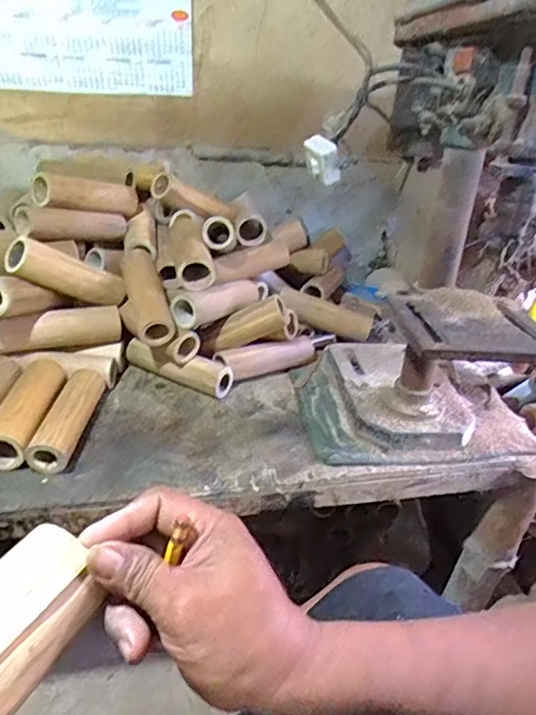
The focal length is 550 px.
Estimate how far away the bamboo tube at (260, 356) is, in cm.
94.2
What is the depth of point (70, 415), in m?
0.734
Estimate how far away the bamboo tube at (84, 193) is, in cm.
91.4
